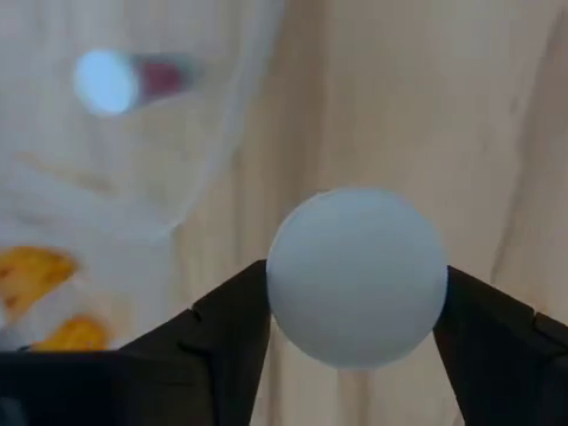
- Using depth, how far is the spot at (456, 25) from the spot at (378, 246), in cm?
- 14.9cm
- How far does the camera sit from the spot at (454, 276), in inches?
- 3.5in
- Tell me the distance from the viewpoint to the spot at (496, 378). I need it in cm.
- 6.8cm
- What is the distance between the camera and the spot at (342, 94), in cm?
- 20.4cm
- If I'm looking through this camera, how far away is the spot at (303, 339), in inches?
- 3.6in
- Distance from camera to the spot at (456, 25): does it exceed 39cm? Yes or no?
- no
